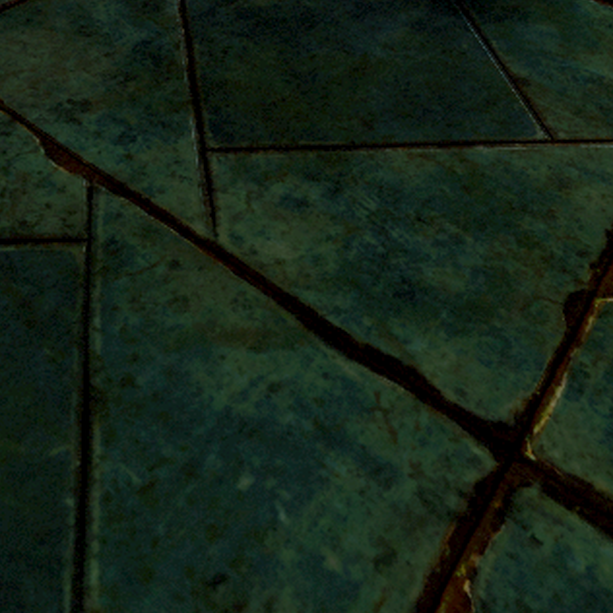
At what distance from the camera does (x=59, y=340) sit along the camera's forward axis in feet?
9.08

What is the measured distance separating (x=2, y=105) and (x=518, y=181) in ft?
10.4

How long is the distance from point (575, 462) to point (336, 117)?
2.28m

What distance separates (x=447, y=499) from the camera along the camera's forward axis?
8.74ft

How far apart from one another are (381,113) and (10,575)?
3.16 metres

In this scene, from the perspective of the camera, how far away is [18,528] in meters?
2.34

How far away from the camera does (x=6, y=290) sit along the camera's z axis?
2.86m

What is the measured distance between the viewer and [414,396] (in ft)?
9.46

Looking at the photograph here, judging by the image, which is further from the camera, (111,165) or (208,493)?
(111,165)

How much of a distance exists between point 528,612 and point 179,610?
1.23 m

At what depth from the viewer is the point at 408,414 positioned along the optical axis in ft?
9.30

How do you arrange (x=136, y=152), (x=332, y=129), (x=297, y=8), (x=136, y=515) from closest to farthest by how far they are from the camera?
(x=136, y=515) → (x=136, y=152) → (x=332, y=129) → (x=297, y=8)

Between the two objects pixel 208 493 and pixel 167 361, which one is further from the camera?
pixel 167 361

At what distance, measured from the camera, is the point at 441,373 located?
2965 mm

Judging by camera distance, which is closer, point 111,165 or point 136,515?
point 136,515

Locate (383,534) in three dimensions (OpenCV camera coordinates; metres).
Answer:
(0.27, 0.84, 2.56)

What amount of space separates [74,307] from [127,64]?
1938 mm

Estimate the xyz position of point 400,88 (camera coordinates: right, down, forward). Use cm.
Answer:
(62, -148, 410)

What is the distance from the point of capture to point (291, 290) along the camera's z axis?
310 centimetres

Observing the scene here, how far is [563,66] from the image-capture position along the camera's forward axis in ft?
14.6

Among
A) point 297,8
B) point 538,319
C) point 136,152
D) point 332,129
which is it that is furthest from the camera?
point 297,8

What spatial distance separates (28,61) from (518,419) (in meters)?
3.59

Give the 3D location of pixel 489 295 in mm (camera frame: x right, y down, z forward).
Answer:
(891, -79, 3248)
